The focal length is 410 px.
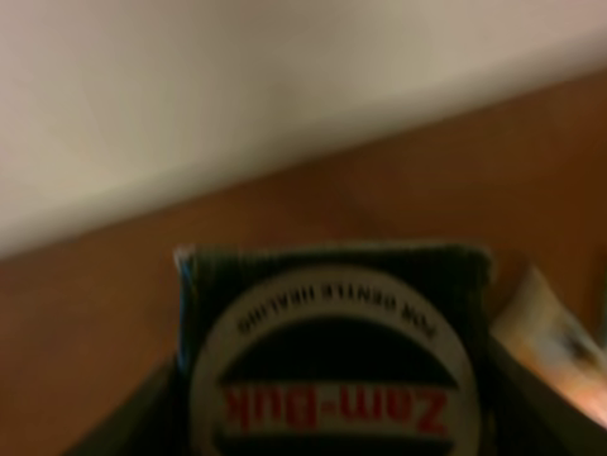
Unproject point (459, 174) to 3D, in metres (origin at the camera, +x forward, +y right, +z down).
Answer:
(0.359, 0.139, -0.048)

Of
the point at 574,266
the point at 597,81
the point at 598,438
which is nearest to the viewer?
the point at 598,438

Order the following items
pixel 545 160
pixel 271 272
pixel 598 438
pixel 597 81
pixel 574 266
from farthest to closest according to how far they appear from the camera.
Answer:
pixel 597 81 → pixel 545 160 → pixel 574 266 → pixel 271 272 → pixel 598 438

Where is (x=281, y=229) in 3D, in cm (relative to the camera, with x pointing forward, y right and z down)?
(33.8, -1.8, 0.2)

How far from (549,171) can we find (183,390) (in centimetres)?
38.6

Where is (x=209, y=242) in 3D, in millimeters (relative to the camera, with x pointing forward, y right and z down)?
(333, -75, 12)

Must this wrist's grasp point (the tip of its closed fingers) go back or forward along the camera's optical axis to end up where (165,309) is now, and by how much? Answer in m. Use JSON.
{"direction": "forward", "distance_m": 0.220}

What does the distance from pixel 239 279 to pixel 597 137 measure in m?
0.43

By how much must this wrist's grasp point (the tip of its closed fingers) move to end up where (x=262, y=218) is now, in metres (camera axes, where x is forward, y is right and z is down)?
(0.247, -0.037, -0.042)

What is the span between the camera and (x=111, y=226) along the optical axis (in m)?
0.34

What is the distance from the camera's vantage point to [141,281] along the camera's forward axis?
0.32 m

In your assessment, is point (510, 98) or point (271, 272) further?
point (510, 98)

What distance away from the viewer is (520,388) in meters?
0.06

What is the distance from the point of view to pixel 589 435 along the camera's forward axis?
0.05 metres

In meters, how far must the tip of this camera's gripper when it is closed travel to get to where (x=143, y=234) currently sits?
0.28

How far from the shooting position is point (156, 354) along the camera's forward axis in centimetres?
30.3

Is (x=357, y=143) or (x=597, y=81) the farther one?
(x=597, y=81)

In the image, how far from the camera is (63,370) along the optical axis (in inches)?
11.75

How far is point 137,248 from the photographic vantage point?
0.33m

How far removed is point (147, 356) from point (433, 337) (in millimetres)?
281

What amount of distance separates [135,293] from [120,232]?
53 mm

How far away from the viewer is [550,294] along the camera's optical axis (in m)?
0.32

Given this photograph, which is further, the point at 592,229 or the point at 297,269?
the point at 592,229

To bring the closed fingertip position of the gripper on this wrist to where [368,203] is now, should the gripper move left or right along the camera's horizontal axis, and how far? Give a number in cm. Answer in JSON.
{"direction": "right", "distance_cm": 5.2}

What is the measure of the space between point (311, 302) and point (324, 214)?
0.28 meters

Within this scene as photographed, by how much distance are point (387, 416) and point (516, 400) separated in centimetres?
2.0

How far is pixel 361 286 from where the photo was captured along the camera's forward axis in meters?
0.07
